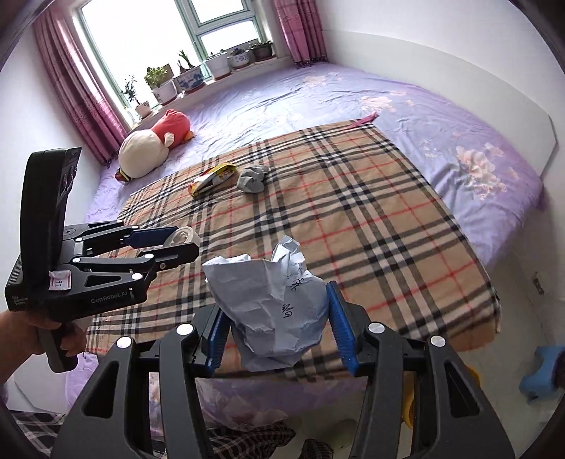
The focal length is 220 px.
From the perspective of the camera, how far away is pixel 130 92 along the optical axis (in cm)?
115.2

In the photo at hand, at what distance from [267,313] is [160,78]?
6.442ft

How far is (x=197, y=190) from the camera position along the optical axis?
32.7 cm

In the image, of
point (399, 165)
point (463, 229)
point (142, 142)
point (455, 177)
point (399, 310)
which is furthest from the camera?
point (142, 142)

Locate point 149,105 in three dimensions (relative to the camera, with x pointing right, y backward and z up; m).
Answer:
(-1.125, -1.365, 1.086)

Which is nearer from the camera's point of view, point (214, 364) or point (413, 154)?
point (214, 364)

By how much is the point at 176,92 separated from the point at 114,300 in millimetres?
1894

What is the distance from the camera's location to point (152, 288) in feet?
0.772

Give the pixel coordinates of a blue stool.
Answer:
[544, 371]

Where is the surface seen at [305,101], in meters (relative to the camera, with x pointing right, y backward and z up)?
(0.130, -1.050, 0.726)

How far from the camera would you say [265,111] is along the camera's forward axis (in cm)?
107.6

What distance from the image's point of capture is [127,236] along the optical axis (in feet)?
0.548

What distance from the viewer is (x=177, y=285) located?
229 mm

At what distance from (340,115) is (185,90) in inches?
51.44

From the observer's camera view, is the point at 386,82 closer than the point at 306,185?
No

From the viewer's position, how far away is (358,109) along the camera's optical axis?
87.1 cm

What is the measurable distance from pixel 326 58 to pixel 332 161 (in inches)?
72.39

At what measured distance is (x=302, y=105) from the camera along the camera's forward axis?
102.7 cm
